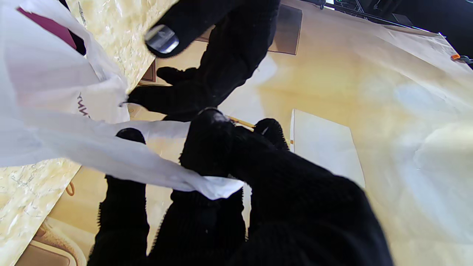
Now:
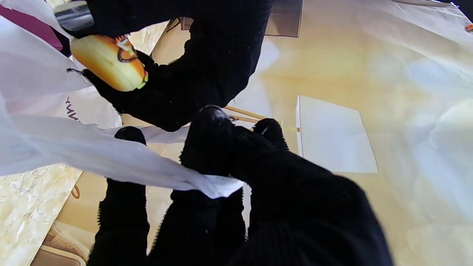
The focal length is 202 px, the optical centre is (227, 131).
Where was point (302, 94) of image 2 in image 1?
[296, 108]
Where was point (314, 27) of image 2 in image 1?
[311, 47]
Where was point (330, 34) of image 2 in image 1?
[325, 54]
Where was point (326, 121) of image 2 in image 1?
[318, 135]
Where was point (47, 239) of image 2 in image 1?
[38, 234]
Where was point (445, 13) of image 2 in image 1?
[433, 42]
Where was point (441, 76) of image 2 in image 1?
[427, 100]
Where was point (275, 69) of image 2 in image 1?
[272, 83]
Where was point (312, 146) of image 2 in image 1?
hidden
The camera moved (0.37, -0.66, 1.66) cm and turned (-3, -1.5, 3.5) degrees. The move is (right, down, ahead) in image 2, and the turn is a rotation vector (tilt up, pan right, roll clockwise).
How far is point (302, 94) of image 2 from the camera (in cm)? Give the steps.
Same point in image 1: (296, 108)
Lens distortion: small
Without the rotation = (296, 108) rotated by (3, 1.5, -3.5) degrees = (301, 93)
Disparity in x = 301 - 302 = -1 px, too small to triangulate
Depth ~ 52.0 cm
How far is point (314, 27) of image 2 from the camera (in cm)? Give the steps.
Same point in image 1: (311, 47)
Lens distortion: small
Without the rotation = (311, 47) rotated by (3, 1.5, -3.5) degrees = (314, 28)
Disparity in y = 28 - 27 = 1 px, too small to triangulate
Depth ~ 63.3 cm
